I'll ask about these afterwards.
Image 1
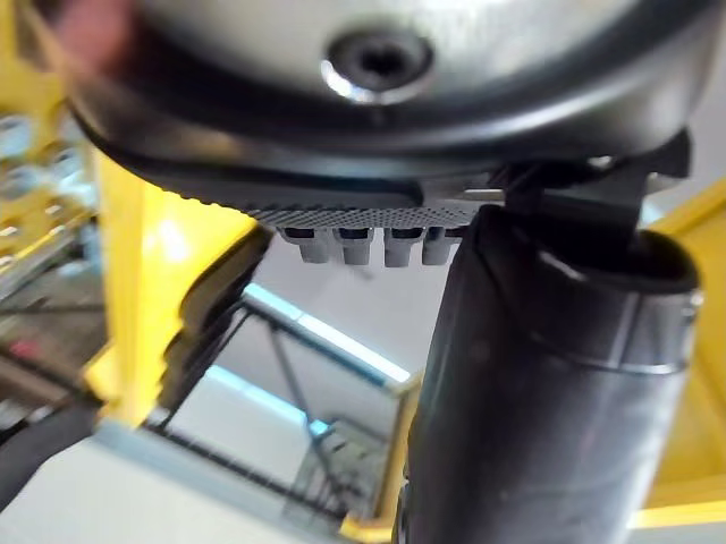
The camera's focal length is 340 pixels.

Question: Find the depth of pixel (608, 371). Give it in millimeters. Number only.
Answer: 44

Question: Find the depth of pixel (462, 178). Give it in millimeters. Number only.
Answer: 54

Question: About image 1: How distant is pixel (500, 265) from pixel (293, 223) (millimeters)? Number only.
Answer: 58

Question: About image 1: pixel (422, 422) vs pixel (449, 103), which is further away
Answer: pixel (422, 422)

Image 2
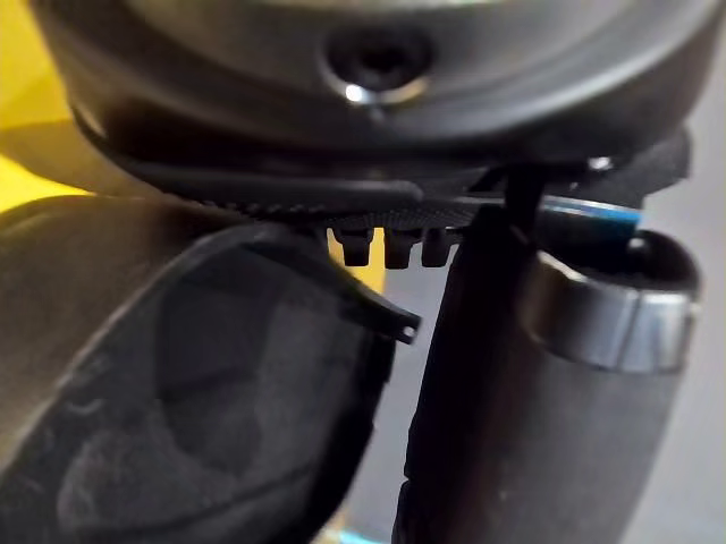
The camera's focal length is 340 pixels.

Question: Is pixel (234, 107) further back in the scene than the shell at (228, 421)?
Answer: no

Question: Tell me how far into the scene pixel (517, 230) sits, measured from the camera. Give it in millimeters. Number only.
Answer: 57

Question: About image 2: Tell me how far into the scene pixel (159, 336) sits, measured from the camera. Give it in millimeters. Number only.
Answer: 67

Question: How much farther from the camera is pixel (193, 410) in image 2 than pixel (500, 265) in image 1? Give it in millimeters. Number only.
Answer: 32

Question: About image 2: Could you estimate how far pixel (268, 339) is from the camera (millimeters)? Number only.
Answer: 96

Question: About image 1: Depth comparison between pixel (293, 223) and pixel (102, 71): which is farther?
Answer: pixel (293, 223)

